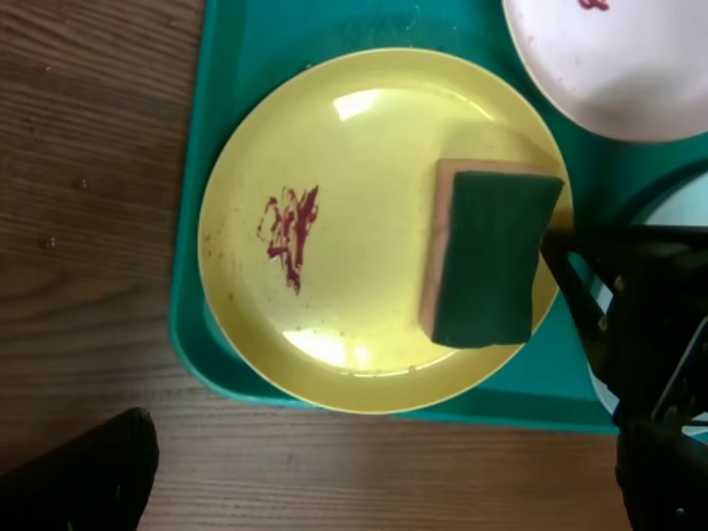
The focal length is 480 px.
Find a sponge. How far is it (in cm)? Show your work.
Location: (496, 196)
Edge pixels: (431, 248), (538, 261)
Size in pixels = √((538 − 431)² + (261 − 248)²) = 108 px
Physical size ≈ 5.4 cm
Depth = focal length × physical size ÷ size in pixels = 480 × 5.4 ÷ 108 = 24.0 cm
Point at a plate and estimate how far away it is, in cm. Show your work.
Location: (316, 216)
Edge pixels: (322, 406), (424, 50)
Size in pixels = √((424 − 322)² + (406 − 50)²) = 370 px
Physical size ≈ 18.5 cm
Depth = focal length × physical size ÷ size in pixels = 480 × 18.5 ÷ 370 = 24.0 cm
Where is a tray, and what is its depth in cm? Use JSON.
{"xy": [270, 37], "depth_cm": 21.2}
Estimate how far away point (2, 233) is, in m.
0.218
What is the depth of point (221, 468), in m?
0.284
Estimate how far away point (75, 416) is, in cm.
25.4
